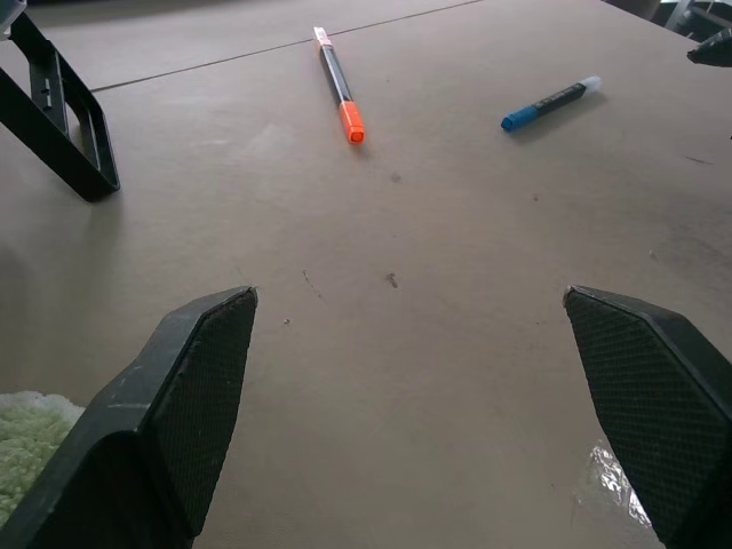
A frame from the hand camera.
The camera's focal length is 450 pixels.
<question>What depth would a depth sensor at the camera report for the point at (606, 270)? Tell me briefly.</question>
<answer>The point at (606, 270) lies at roughly 22.7 centimetres from the camera.</answer>
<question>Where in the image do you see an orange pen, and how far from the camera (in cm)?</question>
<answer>(339, 87), 30.1 centimetres</answer>
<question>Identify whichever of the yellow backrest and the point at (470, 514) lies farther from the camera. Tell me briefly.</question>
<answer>I don't see any yellow backrest in this image.</answer>
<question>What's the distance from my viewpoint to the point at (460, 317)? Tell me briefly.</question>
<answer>Relative to the camera, the point at (460, 317) sits at a depth of 19.6 centimetres.</answer>
